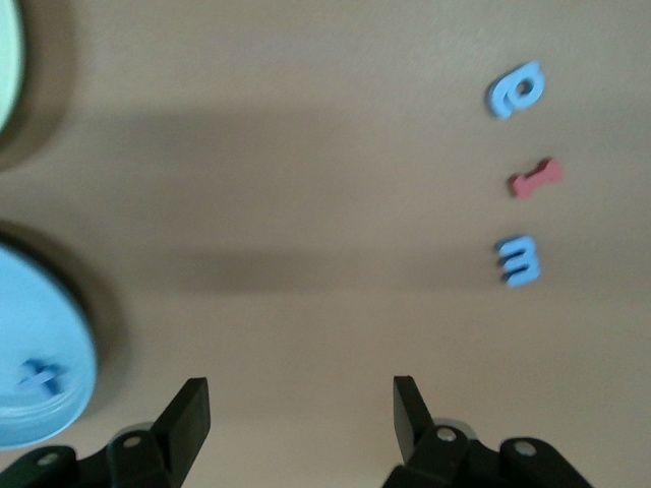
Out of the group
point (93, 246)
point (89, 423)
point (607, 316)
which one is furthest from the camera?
point (89, 423)

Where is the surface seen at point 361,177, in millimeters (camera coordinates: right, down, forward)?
(24, -48, 277)

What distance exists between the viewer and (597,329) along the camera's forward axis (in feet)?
1.059

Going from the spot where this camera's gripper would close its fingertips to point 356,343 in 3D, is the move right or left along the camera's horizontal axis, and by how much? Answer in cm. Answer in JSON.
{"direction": "right", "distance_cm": 3.5}

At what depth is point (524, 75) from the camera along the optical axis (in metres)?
0.245

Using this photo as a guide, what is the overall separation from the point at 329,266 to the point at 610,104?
8.72 inches

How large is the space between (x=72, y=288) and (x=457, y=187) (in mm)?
304

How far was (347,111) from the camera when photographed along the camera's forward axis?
0.260m

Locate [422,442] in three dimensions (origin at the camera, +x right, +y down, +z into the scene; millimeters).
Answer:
(26, 54, 107)

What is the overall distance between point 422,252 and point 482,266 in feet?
0.161

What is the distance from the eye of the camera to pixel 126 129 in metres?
0.263

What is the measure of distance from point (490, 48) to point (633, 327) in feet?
0.837

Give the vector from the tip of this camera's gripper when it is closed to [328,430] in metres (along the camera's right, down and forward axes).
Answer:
(0.011, 0.112, 0.200)

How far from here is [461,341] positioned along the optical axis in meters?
0.327

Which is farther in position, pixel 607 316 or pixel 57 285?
pixel 607 316

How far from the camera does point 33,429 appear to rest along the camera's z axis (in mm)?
330

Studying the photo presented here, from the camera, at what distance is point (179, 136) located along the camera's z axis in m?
0.265

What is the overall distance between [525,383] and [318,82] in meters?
0.303

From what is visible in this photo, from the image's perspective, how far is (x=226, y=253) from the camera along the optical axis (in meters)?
0.297

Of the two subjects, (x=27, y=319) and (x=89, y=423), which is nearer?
(x=27, y=319)

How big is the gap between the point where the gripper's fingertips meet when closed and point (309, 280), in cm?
14.6

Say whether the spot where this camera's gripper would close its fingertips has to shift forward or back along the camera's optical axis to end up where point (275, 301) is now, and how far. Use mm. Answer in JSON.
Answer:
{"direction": "forward", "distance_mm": 149}

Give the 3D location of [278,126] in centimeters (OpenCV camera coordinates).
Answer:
(-3.3, -8.0, 26.3)

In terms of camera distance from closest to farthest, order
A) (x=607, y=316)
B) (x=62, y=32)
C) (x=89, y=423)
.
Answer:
1. (x=62, y=32)
2. (x=607, y=316)
3. (x=89, y=423)

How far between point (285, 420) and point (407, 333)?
14.0 cm

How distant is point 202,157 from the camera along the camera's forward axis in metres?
0.270
